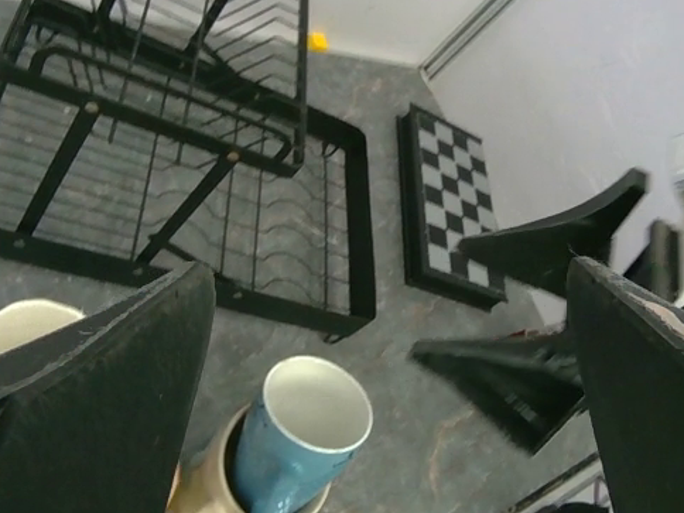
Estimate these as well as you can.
Does the blue cup @ (308, 423) lie closer than 73 cm to the tips of the claw?
Answer: Yes.
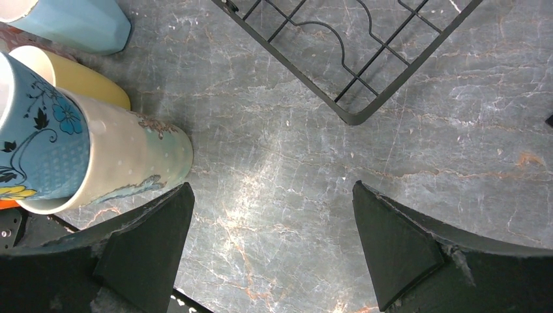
Does the blue cup @ (45, 140) lie closer than 30 cm to the tips of the claw?
Answer: Yes.
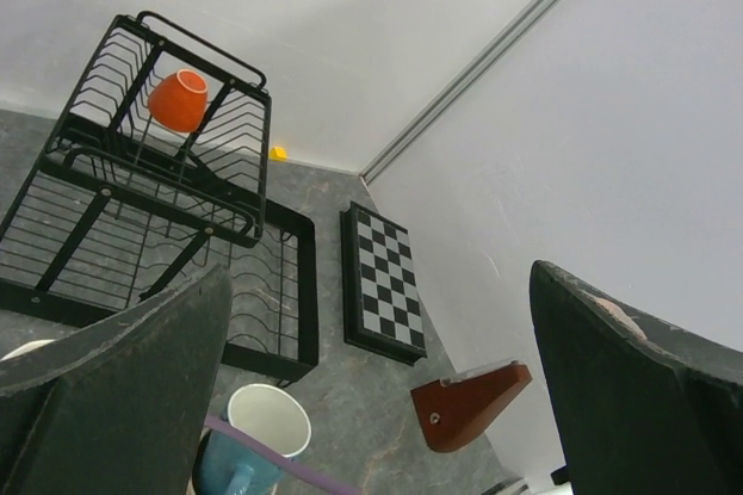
Does the blue cup @ (266, 414) lie closer than 70 cm to the tips of the claw?
Answer: Yes.
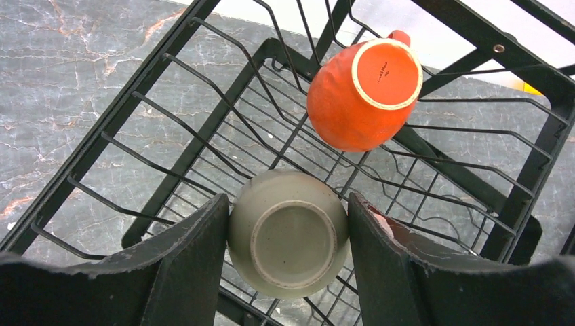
Does the orange cup @ (366, 84) lie closer than 20 cm to the tips of the claw?
Answer: Yes.
